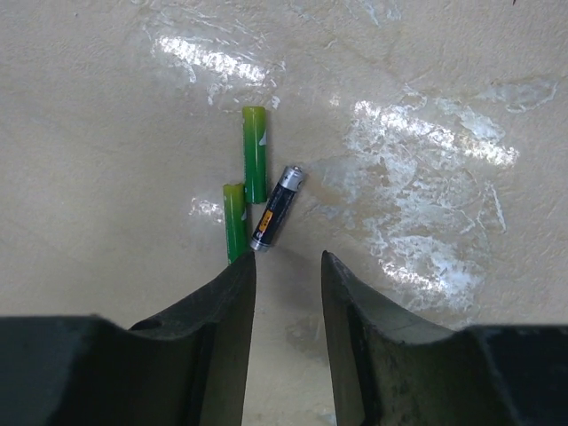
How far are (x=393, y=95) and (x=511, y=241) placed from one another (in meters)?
0.089

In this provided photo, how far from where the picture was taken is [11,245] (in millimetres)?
187

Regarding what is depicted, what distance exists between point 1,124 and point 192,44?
0.348 feet

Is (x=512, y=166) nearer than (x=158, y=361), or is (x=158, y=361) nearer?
(x=158, y=361)

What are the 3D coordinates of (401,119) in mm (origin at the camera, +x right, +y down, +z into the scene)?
(49, -44, 155)

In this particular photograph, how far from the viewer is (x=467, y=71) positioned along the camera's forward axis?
149 mm

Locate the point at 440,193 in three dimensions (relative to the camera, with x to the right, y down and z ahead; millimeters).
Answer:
(69, -11, 161)

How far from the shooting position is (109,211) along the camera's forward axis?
0.583 ft

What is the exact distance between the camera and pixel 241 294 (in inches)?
4.03

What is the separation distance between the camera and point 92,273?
187mm

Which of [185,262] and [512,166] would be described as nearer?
[512,166]

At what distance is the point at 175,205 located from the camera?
0.570ft

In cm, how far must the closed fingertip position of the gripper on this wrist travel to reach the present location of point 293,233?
2.5

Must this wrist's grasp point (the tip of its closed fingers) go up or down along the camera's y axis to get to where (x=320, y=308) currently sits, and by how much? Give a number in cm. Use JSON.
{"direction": "down", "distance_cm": 2.8}

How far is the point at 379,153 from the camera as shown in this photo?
0.523 ft

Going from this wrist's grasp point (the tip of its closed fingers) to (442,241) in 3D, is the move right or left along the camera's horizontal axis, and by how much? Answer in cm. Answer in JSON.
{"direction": "right", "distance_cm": 7.4}

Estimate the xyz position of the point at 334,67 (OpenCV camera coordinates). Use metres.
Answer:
(0.019, -0.066, 0.153)

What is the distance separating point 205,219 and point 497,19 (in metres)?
0.156

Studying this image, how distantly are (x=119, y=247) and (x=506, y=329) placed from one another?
0.185m

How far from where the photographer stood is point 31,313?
0.642ft

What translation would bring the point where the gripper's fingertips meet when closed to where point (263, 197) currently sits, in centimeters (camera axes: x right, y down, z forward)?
(-1.2, -2.8, 1.3)

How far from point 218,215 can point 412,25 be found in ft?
0.398

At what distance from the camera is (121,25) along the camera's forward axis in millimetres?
157

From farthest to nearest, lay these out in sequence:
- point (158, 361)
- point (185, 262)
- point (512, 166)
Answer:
point (185, 262), point (512, 166), point (158, 361)

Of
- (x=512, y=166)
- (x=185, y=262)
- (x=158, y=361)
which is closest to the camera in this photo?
(x=158, y=361)

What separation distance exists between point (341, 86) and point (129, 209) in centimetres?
11.9
